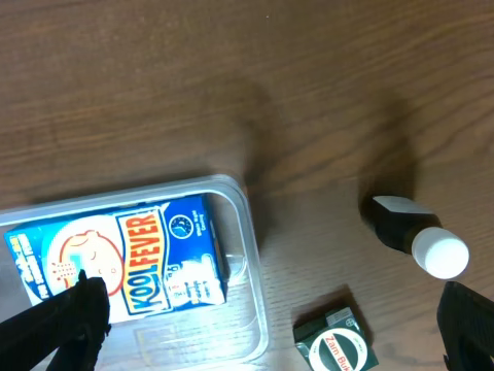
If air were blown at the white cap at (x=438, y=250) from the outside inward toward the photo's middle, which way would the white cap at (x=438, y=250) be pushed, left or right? left
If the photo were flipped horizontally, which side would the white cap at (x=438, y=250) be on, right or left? left
